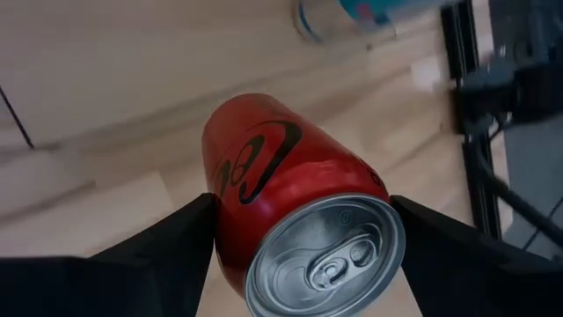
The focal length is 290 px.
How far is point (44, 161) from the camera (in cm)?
23.1
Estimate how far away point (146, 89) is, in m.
0.227
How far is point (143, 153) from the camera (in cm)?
27.0
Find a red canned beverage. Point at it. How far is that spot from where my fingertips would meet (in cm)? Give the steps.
Where the fingertips would meet: at (310, 211), depth ≈ 11.0 cm
Red canned beverage: at (310, 240), depth ≈ 8.7 cm
Ahead = object depth − fingertip depth = 8.7 − 11.0 = -2.3 cm
Right of the fingertips ≈ -0.2 cm
Down from the fingertips ≈ 0.5 cm
Distance = √(ahead² + right² + down²) = √((-2.3)² + (-0.2)² + 0.5²) = 2.4 cm
